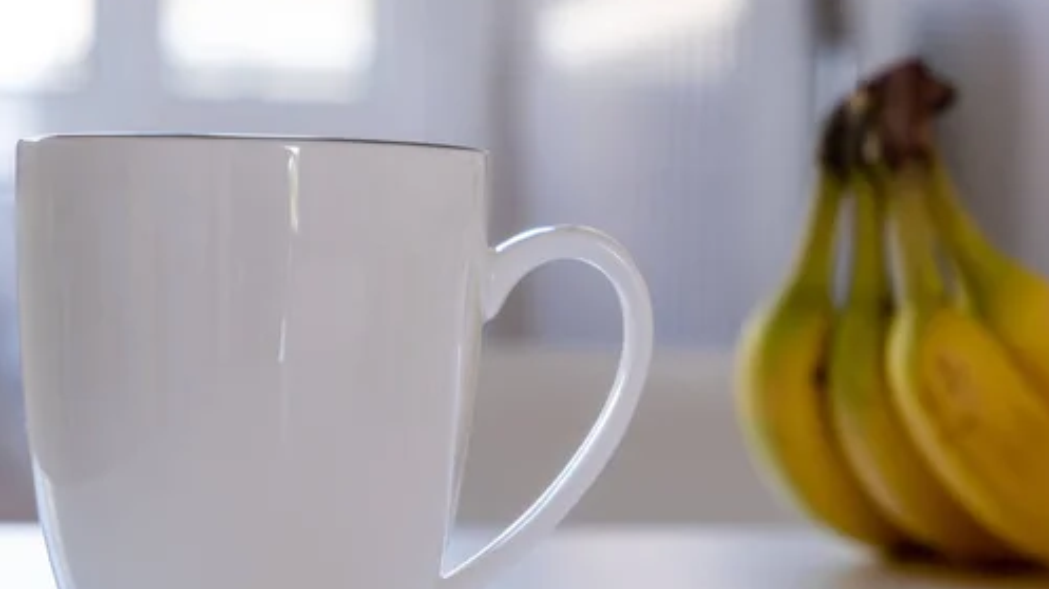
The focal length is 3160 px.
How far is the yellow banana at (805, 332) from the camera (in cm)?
86.6
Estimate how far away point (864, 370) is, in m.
0.843
